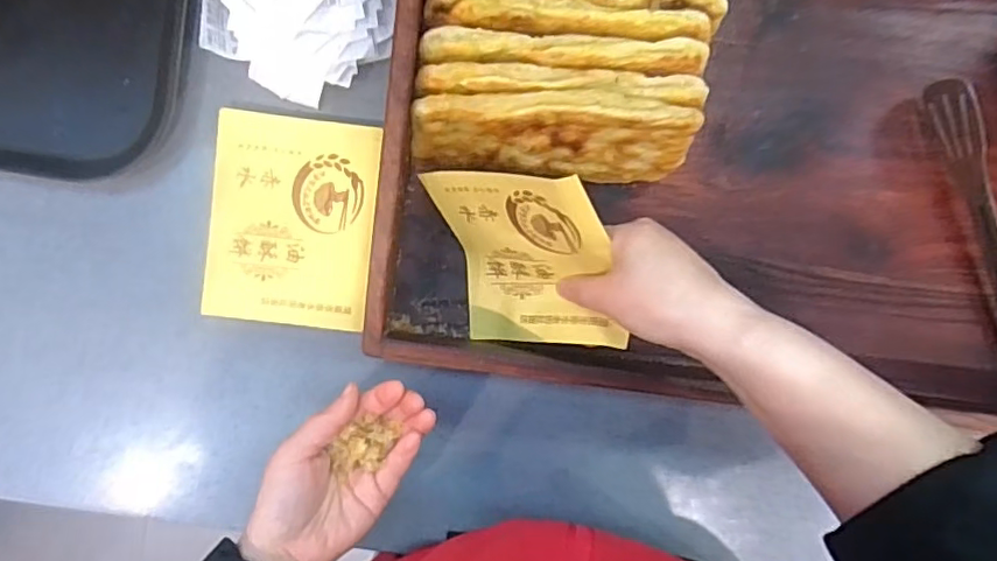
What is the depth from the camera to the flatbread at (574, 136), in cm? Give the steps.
Opposite edges: (410, 123), (692, 144)
Real size across the view ~ 18.1 cm
Size in the image = sqrt((692 - 410)**2 + (144 - 123)**2) = 283 px
Focal length ~ 650 px
Distance from the camera = focal length * real size / size in the image = 650 * 18.1 / 283 = 41.6 cm
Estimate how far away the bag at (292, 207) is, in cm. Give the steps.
Opposite edges: (306, 118), (283, 324)
Real size across the view ~ 14.8 cm
Size in the image = sqrt((306 - 283)**2 + (324 - 118)**2) = 207 px
Distance from the camera = focal length * real size / size in the image = 650 * 14.8 / 207 = 46.5 cm
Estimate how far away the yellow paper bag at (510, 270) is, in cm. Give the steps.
Opposite edges: (418, 175), (627, 347)
Real size across the view ~ 17.1 cm
Size in the image = sqrt((627 - 418)**2 + (347 - 175)**2) = 271 px
Distance from the camera = focal length * real size / size in the image = 650 * 17.1 / 271 = 41.0 cm
